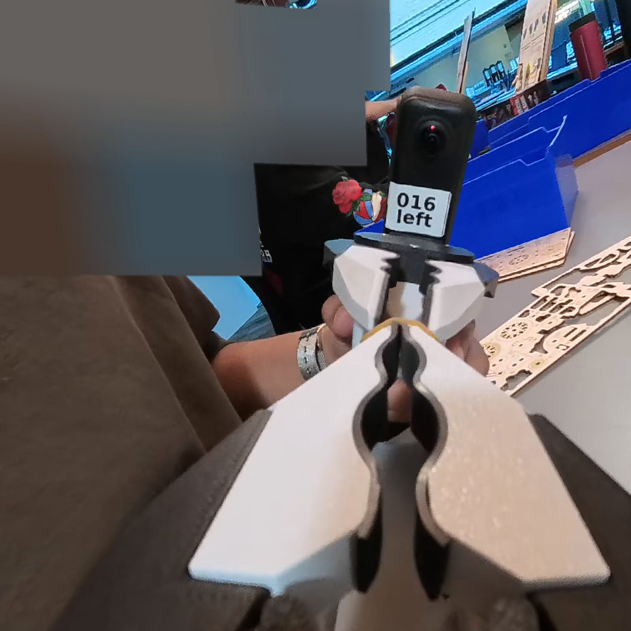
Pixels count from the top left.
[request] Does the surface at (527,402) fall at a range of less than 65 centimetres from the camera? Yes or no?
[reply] Yes.
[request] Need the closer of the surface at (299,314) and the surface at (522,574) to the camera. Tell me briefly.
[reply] The surface at (522,574) is nearer.
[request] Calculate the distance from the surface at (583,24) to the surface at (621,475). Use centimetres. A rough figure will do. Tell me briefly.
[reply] Straight line: 114 centimetres.
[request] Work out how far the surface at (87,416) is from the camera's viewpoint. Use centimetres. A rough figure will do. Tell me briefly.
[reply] Depth: 24 centimetres.
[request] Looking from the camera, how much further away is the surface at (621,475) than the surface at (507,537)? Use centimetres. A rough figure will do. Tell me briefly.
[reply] Around 12 centimetres, I think.
